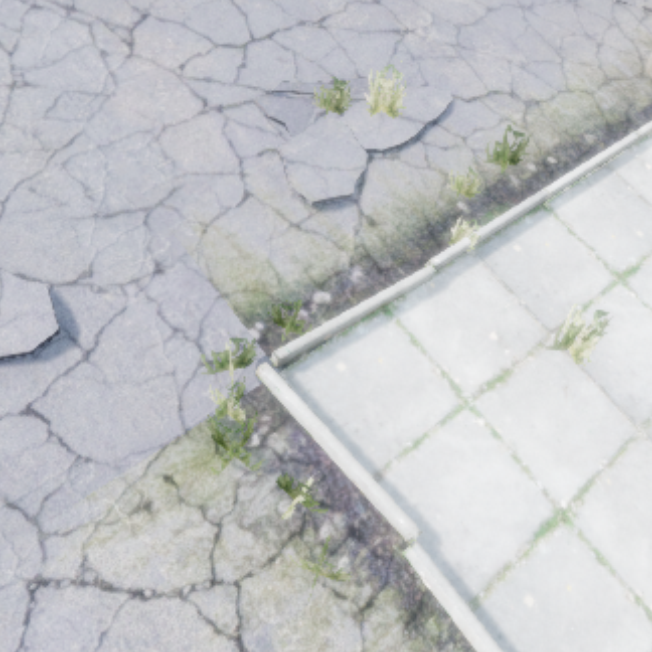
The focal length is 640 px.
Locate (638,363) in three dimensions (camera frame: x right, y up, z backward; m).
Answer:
(2.62, -0.30, -5.15)

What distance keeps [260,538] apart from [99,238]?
2516 millimetres

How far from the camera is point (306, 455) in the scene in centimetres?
447

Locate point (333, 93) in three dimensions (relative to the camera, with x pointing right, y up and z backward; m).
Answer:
(0.09, 2.14, -5.78)

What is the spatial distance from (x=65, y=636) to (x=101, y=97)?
13.6 feet

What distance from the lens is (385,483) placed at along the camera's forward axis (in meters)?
4.45

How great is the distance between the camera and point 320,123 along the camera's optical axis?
589cm

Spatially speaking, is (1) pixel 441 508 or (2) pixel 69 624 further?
(1) pixel 441 508

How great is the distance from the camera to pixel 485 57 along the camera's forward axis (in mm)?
6679

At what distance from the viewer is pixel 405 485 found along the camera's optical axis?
446cm

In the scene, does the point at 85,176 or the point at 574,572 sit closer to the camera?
the point at 574,572

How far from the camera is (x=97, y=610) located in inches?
155

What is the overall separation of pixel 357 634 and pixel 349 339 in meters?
1.97

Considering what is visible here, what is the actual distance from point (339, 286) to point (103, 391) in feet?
6.04

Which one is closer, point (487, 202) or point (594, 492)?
point (594, 492)

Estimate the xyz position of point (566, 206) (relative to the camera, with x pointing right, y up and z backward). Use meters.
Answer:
(2.30, 1.15, -5.84)

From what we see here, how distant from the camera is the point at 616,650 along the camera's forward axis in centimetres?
414

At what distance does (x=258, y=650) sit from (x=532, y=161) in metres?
4.73

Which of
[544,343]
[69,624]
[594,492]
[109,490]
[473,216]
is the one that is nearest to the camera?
[69,624]

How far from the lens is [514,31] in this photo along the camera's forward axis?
697 cm

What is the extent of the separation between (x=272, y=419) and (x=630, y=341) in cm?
306

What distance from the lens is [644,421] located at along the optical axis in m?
4.91

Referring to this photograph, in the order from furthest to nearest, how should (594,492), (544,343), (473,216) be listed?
(473,216) → (544,343) → (594,492)
